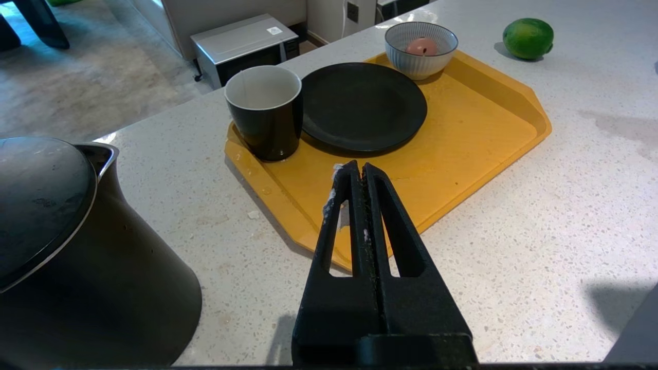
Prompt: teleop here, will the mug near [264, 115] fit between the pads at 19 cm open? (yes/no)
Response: Yes

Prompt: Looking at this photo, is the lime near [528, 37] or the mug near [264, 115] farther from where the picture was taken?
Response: lime

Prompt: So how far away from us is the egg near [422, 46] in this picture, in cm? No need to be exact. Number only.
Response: 55

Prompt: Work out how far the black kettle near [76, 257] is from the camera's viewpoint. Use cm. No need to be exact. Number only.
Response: 18

